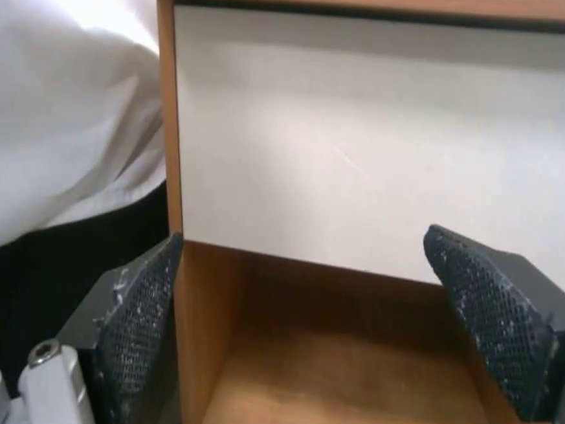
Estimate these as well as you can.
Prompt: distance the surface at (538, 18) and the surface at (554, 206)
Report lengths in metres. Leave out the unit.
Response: 0.106

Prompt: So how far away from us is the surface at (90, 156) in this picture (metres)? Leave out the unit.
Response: 0.259

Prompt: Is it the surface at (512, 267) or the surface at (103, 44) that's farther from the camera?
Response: surface at (103, 44)

